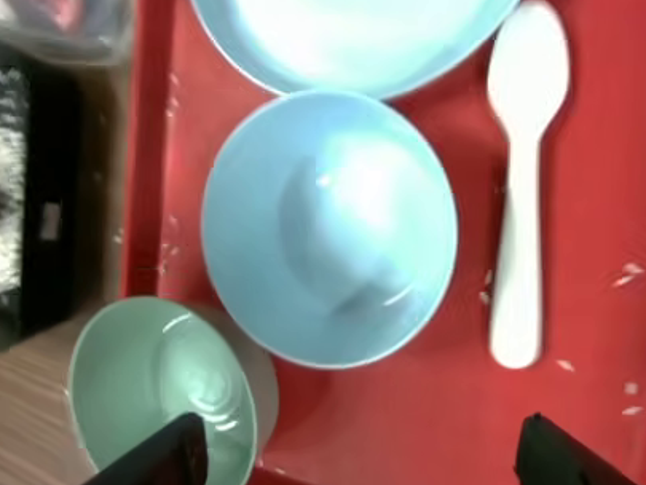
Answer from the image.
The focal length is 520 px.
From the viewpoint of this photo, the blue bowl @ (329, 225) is 27 cm away.
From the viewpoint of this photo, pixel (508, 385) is 24 cm away.
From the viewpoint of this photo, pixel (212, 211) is 25 cm away.
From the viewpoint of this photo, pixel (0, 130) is 36 cm away.
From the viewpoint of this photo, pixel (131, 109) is 30 cm away.
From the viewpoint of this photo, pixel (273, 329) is 25 cm away.
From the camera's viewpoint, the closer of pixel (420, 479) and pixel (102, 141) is pixel (420, 479).
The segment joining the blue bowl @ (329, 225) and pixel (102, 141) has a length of 16 cm.
